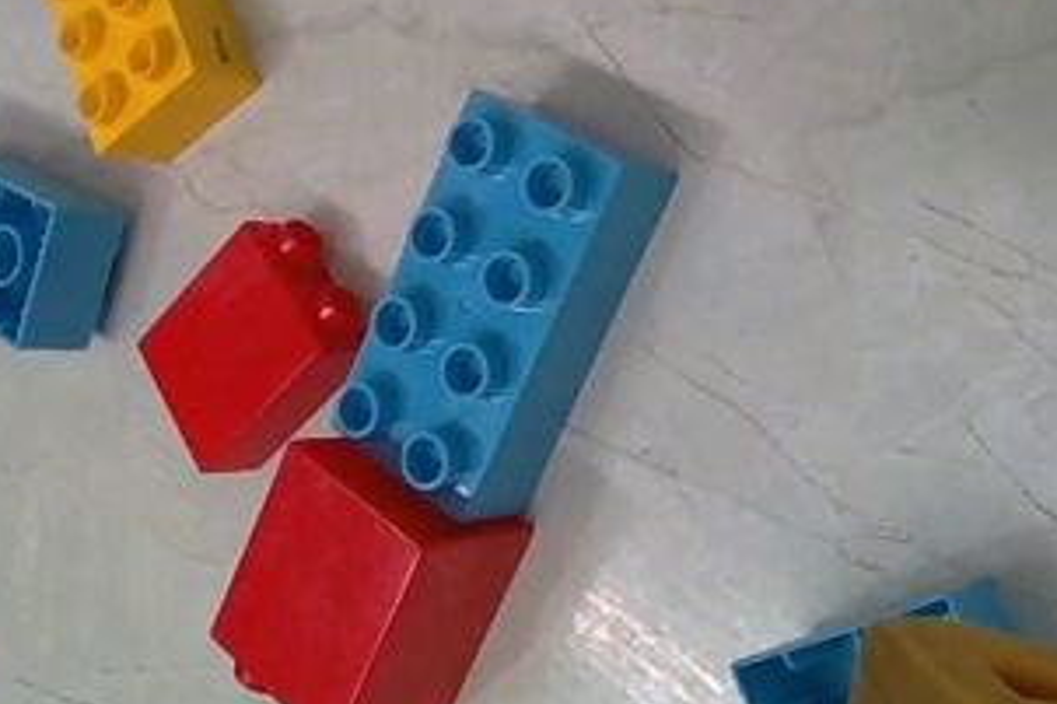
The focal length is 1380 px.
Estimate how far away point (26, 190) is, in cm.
28.8
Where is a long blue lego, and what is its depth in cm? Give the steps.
Location: (523, 250)
Endpoints: (417, 485), (575, 130)
Span in the image = √((575 - 417)² + (485 - 130)²) = 389 px
Physical span ≈ 6.3 cm
Depth = focal length × physical span / span in the image = 1380 × 6.3 / 389 = 22.3 cm
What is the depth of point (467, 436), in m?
0.220
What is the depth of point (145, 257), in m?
0.298
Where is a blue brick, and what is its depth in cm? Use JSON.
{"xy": [1, 239], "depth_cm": 29.7}
